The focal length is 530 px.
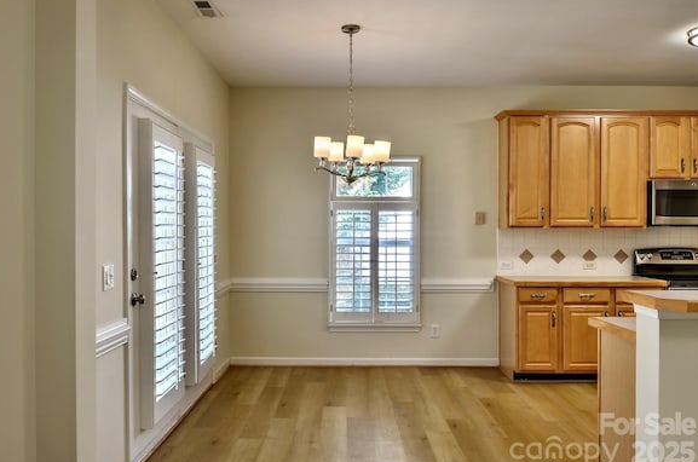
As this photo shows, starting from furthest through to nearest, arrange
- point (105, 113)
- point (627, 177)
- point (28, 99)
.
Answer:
point (627, 177), point (105, 113), point (28, 99)

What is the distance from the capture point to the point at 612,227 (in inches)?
200

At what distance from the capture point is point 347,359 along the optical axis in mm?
5435

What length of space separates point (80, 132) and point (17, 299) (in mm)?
678

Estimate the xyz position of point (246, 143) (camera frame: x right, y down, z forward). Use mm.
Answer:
(-1048, -893, 5405)

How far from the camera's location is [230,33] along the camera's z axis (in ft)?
12.7

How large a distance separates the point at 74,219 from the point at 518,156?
406 cm

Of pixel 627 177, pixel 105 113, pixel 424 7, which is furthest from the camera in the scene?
pixel 627 177

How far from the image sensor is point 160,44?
3.39 meters

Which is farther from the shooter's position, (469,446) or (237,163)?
(237,163)

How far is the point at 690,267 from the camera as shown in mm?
5350

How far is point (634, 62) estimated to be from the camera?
461 cm

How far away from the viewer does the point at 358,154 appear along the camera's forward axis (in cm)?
359

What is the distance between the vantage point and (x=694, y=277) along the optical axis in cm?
529

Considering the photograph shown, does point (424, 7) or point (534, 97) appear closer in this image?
point (424, 7)

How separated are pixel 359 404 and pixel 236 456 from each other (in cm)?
125

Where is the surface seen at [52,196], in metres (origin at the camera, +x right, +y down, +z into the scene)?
(-1.14, -0.13, 2.03)

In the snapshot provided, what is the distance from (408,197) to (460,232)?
64 centimetres

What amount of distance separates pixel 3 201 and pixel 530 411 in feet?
12.3

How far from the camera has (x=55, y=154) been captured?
203cm

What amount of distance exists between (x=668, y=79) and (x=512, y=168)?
1.76 meters

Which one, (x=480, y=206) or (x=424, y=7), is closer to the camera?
(x=424, y=7)

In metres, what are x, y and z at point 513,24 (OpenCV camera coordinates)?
(1.14, -1.43, 3.72)
